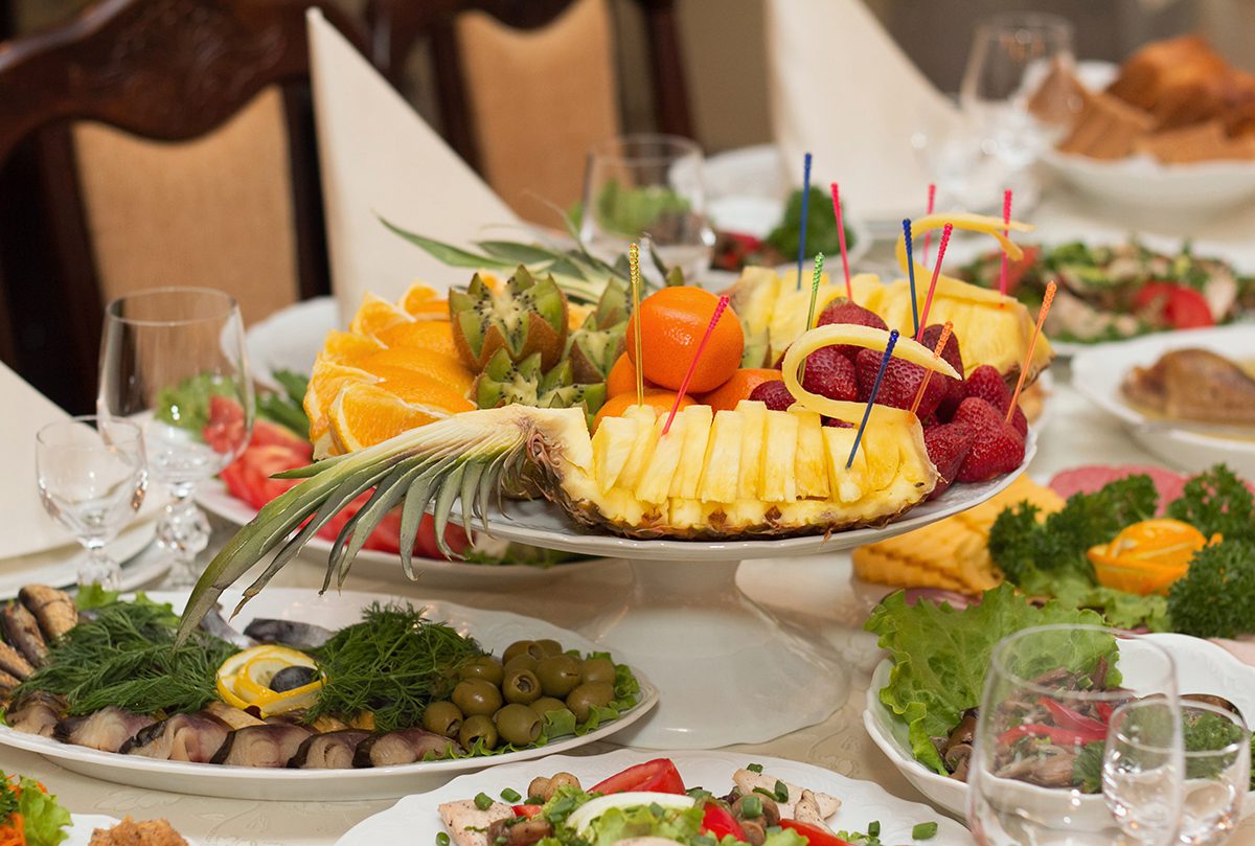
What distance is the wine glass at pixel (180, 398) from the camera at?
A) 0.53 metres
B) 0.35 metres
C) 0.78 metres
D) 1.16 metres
D
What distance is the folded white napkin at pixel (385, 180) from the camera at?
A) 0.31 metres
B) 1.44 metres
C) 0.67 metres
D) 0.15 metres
B
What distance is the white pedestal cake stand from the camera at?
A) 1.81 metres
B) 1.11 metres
B
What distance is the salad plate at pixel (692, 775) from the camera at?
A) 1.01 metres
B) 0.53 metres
A
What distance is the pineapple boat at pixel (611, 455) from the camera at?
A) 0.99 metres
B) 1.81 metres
A
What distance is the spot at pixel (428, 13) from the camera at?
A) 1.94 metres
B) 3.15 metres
A
